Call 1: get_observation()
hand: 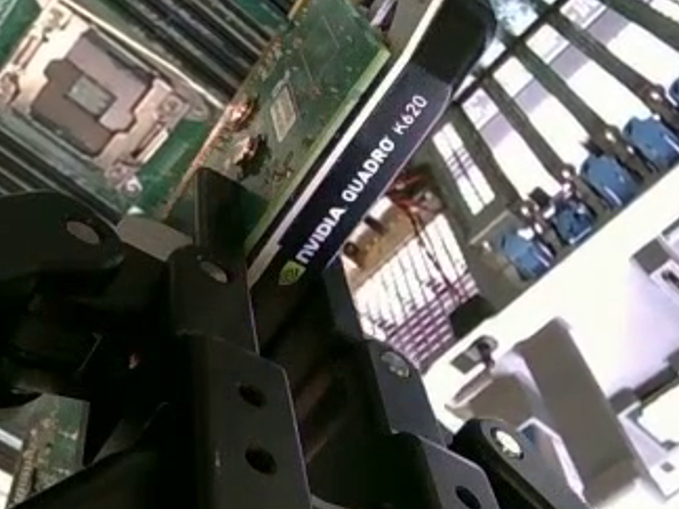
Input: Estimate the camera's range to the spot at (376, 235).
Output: about 43.8 centimetres
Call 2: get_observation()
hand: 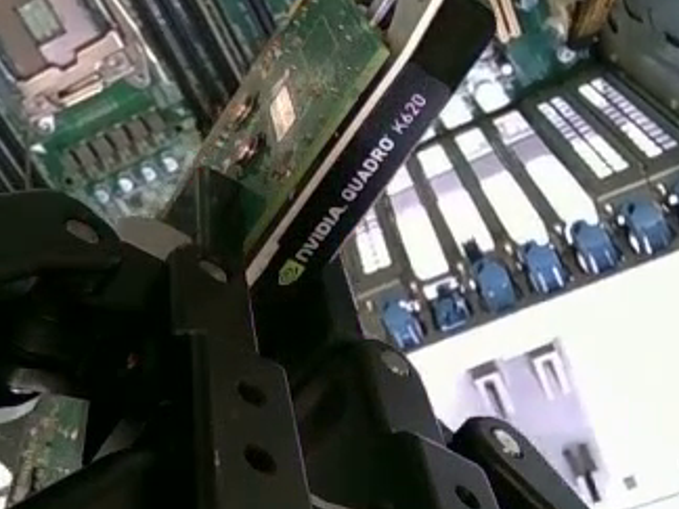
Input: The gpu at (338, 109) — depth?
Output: about 12.9 centimetres
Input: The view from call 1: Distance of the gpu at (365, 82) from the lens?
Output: about 12.1 centimetres
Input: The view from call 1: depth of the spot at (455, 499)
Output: about 8.9 centimetres
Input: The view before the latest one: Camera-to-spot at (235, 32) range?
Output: about 39.2 centimetres
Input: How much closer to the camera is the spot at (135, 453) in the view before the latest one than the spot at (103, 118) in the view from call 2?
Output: 32.4 centimetres
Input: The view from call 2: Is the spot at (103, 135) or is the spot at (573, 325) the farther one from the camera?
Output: the spot at (103, 135)
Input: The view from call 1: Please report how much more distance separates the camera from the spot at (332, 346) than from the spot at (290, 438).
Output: about 3.9 centimetres
